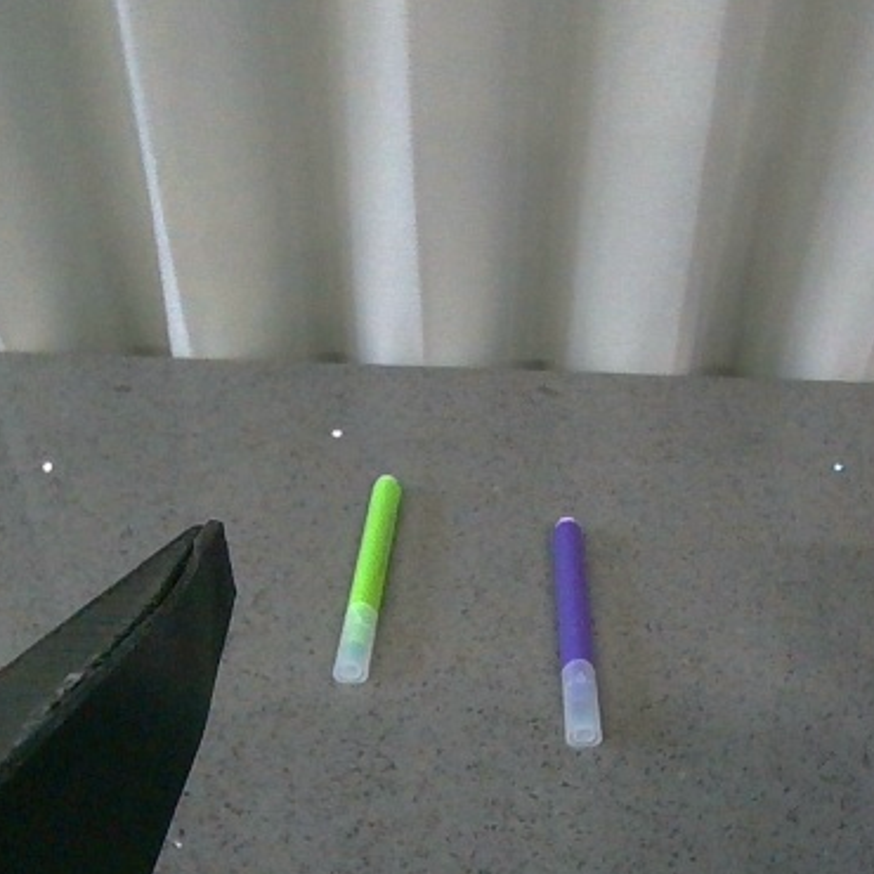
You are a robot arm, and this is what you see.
- fingertip plane to the purple pen: 221 millimeters.
